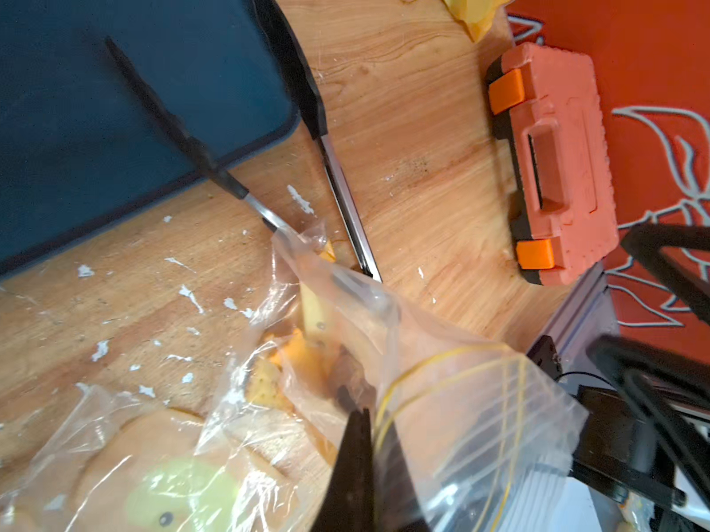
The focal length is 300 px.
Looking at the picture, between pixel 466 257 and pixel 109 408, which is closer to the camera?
pixel 109 408

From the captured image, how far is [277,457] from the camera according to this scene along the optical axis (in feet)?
0.78

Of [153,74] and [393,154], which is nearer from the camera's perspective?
[153,74]

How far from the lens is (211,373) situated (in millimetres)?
215

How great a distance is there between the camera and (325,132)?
0.769 feet

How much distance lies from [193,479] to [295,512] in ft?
0.28

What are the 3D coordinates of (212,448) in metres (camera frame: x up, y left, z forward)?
(-0.117, 0.096, 0.215)

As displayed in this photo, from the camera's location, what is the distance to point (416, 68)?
0.30 meters

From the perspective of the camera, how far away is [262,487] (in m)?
0.23

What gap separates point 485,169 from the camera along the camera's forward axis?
1.175 feet

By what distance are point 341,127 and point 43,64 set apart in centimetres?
18.3

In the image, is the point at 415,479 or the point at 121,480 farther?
the point at 121,480

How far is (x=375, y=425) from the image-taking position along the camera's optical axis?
0.09 m

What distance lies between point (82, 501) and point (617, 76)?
669mm

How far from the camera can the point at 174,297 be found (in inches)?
8.05

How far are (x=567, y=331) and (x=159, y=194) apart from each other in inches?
21.36

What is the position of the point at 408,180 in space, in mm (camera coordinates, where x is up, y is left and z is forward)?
(82, -57, 300)
